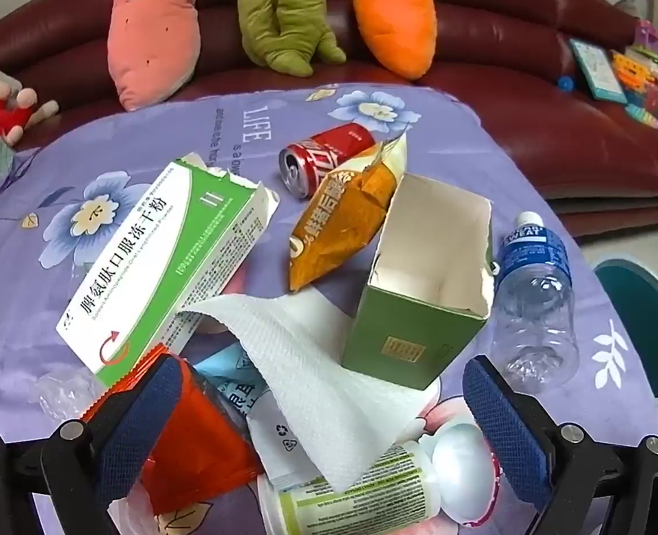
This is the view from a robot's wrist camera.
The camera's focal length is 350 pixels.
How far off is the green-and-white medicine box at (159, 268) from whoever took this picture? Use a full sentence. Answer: The depth at the green-and-white medicine box at (159, 268) is 189 millimeters.
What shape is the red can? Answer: A cylinder
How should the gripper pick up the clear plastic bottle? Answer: Grip it gently around the middle so the thin plastic doesn't get crushed.
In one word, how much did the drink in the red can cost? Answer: Unknown
